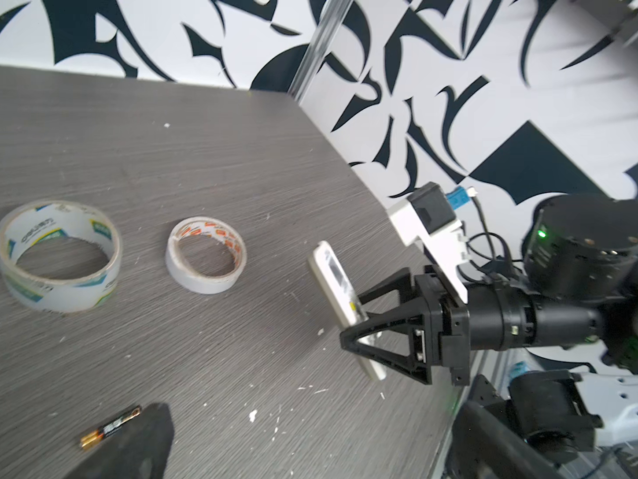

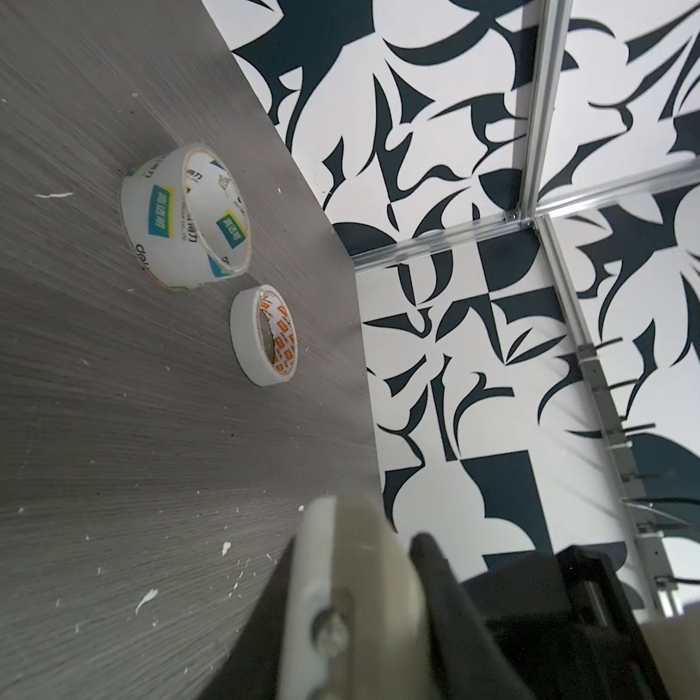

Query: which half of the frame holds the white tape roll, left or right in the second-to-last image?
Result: Left
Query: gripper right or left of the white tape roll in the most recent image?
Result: Right
